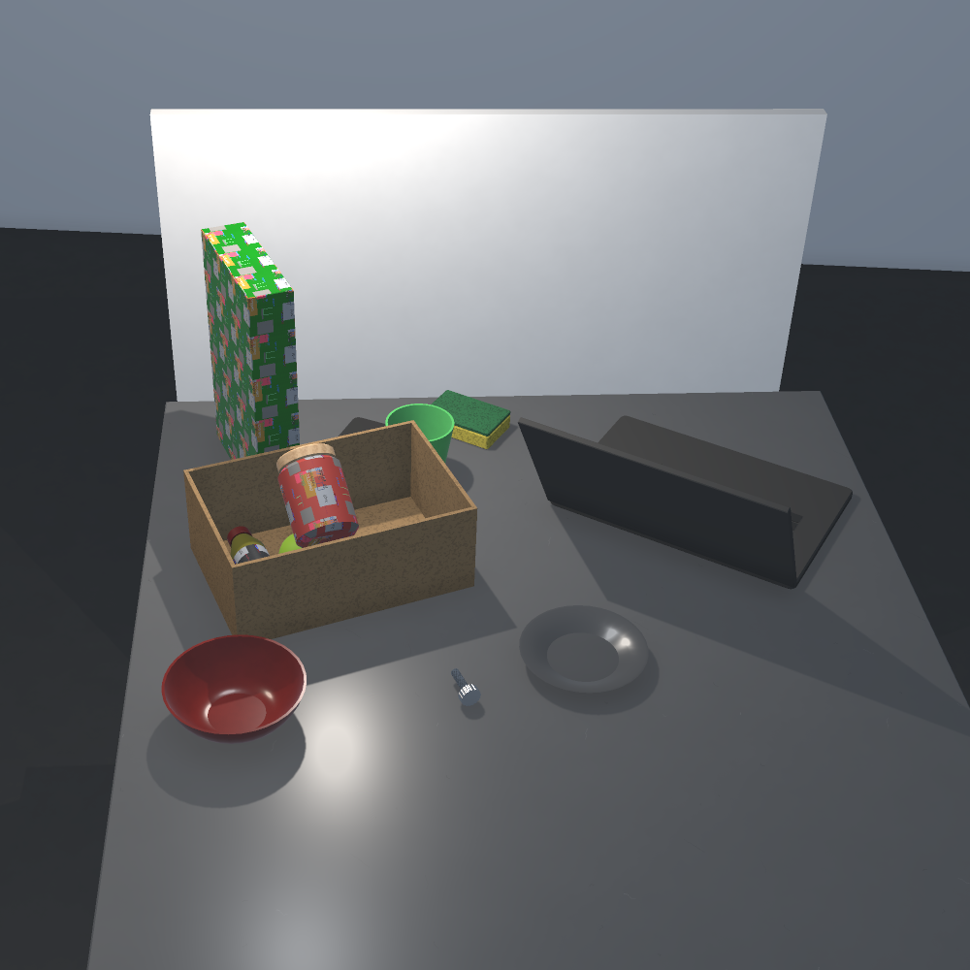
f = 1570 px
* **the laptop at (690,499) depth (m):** 1.85
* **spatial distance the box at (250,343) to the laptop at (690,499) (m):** 0.55
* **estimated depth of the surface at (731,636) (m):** 1.87
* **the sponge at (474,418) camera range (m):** 2.18
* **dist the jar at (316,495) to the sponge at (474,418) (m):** 0.40
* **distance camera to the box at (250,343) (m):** 1.88
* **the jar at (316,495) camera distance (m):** 1.83
